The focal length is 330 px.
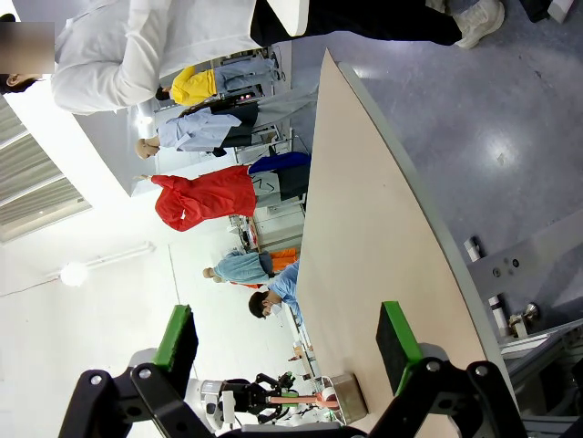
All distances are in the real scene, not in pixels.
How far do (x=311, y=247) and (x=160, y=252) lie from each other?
494.1 centimetres

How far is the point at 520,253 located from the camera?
33.3 cm

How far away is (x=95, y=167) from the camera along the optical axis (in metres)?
3.718

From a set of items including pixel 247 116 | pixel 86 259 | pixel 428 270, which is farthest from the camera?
pixel 86 259

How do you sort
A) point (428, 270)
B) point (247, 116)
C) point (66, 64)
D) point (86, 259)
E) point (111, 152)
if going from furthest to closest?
1. point (86, 259)
2. point (111, 152)
3. point (247, 116)
4. point (66, 64)
5. point (428, 270)

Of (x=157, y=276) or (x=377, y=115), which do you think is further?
(x=157, y=276)

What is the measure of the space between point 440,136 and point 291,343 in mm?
4295

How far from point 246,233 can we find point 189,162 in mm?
1347

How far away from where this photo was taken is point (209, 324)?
15.750 feet

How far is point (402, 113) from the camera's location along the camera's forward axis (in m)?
1.585

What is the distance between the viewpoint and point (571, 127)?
69.2 centimetres

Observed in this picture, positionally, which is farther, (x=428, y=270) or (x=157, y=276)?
(x=157, y=276)

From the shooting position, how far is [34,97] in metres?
2.488

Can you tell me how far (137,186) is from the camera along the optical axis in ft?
15.471

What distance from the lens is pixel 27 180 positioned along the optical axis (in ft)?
11.912

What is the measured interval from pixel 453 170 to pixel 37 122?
12.845ft

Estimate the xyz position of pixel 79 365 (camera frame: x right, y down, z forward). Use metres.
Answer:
(-3.176, 2.099, 3.872)

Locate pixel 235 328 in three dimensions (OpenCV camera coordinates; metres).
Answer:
(-0.883, 1.601, 4.837)

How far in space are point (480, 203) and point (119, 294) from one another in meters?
5.022

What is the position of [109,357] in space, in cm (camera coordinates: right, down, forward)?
(-270.8, 196.2, 408.3)

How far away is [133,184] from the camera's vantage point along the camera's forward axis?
4.666 meters

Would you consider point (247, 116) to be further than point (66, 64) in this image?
Yes

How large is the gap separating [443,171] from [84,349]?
5101 millimetres
